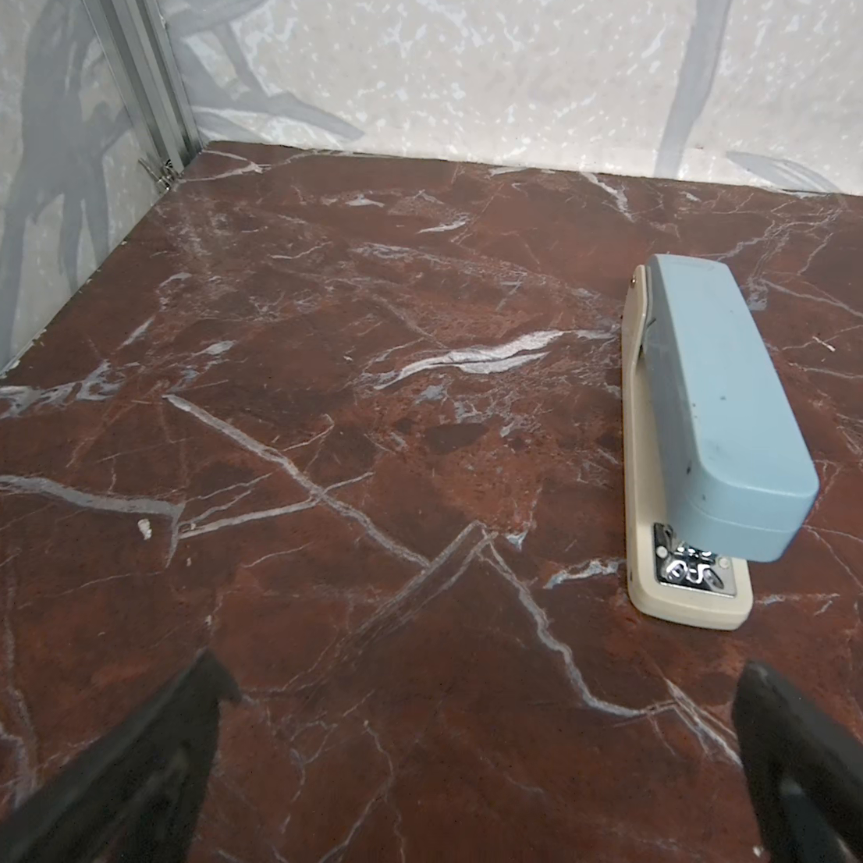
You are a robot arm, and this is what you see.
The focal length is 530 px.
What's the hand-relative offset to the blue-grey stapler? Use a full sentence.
The three-part move needed to put the fingertips on the blue-grey stapler is 6.8 cm to the right, 0.7 cm up and 5.6 cm forward.

